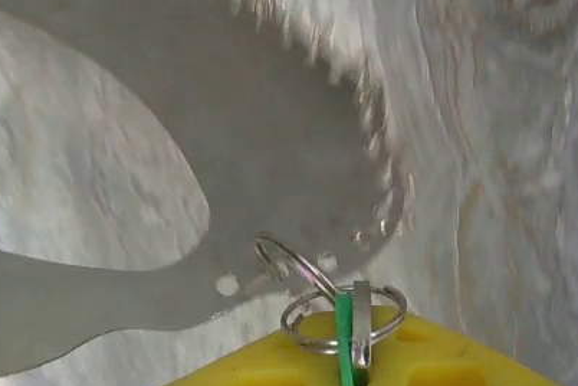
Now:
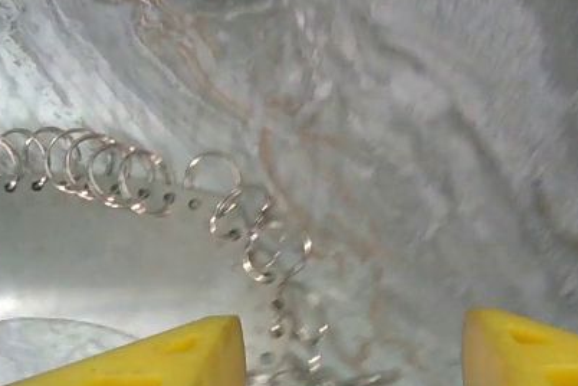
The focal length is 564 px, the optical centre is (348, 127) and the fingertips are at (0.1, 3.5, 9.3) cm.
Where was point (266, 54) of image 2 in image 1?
[521, 109]
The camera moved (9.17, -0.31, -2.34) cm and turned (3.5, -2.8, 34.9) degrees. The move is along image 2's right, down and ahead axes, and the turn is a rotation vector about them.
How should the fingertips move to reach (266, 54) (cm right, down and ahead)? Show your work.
Match in image 1: (521, 109)
Lens distortion: small
Without the rotation = (521, 109) rotated by (-3.5, 2.8, -34.9) degrees = (517, 37)
Disparity in x = 517 - 266 = 251 px
Pixels from centre = 517 - 348 = 169 px
Depth = (focal length · move right - pixels from centre · move ahead) / disparity = (564 · 9.17 - 169 · (-2.34)) / 251 = (5171.88 - (-395.46)) / 251 = 5567.34 / 251 = 22.2 cm
Right of the camera = (x - centre x) · depth / focal length = (266 - 348) · 22.2 / 564 = -3.2 cm
Down from the camera = (y - centre y) · depth / focal length = (54 - 127) · 22.2 / 564 = -2.9 cm
Offset = (right, down, depth) - fingertips = (-3.2, -2.9, 22.2) - (0.1, 3.5, 9.3) = (-3.3, -6.4, 12.9) cm
Between the fingers? no
